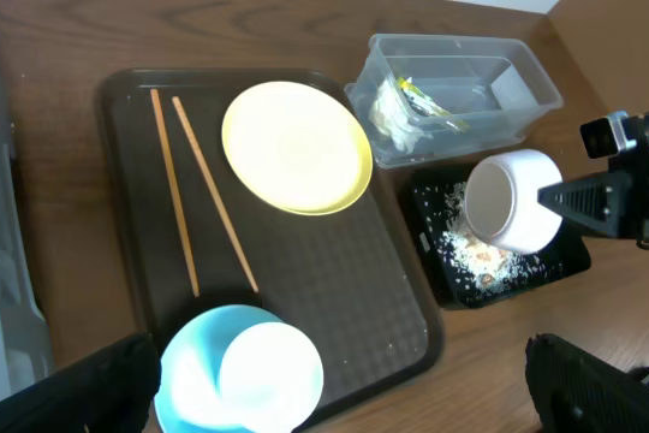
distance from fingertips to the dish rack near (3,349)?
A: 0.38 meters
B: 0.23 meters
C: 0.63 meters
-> B
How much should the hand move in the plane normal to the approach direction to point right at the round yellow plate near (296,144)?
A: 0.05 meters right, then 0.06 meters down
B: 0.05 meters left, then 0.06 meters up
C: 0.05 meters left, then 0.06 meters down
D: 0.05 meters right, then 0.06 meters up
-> C
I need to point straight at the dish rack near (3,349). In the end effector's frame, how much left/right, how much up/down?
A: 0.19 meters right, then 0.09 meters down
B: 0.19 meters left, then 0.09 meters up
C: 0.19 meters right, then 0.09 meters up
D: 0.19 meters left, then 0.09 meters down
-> D
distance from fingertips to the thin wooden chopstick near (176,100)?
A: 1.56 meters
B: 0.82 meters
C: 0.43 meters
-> C
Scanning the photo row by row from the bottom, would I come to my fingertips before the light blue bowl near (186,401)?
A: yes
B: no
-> B
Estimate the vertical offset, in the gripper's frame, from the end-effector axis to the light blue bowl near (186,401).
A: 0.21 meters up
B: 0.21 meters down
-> B
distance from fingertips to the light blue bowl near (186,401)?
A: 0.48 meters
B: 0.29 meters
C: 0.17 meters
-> B
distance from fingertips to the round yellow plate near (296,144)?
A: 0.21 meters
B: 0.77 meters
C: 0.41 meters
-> C
